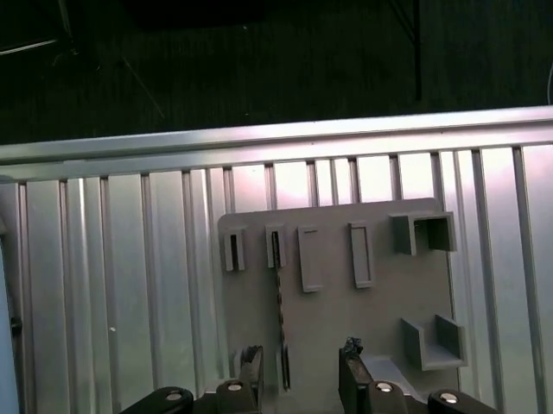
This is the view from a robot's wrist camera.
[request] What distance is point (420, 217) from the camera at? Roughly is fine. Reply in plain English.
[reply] 28 cm.
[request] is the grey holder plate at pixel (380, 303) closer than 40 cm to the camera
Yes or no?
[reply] yes
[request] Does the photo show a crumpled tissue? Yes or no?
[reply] no
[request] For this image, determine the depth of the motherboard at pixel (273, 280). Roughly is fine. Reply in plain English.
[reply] I can't spot any motherboard.
